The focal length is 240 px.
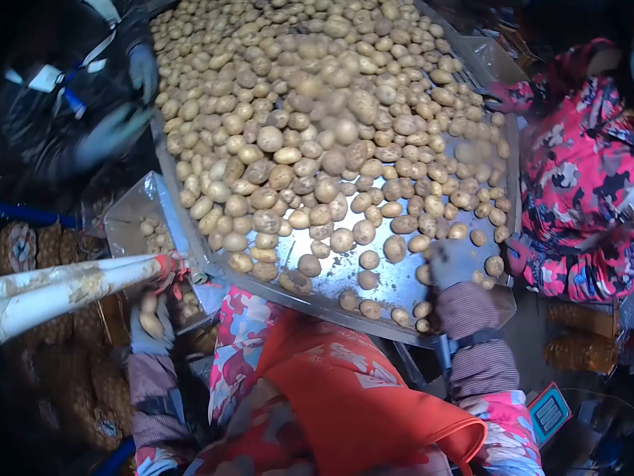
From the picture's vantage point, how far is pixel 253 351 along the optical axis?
0.447m

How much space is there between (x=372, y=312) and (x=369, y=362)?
0.145 meters

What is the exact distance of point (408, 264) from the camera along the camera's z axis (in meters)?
0.548

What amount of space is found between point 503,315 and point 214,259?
917 millimetres

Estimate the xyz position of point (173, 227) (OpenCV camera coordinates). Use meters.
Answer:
(-0.346, -0.025, 0.512)

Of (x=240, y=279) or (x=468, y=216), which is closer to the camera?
(x=240, y=279)

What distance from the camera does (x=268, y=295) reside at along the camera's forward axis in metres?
0.491

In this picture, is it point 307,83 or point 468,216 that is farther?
point 468,216

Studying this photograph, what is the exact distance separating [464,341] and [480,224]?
35.4 cm

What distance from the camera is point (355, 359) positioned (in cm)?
35.9

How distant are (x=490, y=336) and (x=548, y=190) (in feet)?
1.204

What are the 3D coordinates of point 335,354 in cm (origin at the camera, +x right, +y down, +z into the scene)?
(2.6, 18.8, 36.2)

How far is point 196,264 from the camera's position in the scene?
18.92 inches

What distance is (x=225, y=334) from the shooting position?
514 millimetres

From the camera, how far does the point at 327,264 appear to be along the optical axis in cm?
53.8

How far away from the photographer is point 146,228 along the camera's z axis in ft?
2.244

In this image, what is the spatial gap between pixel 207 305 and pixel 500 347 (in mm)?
602

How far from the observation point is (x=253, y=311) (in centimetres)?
49.8

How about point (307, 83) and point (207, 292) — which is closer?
point (307, 83)

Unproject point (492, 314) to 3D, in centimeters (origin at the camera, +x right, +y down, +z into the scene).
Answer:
(31.6, 14.2, 34.5)

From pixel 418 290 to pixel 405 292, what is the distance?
0.119 ft
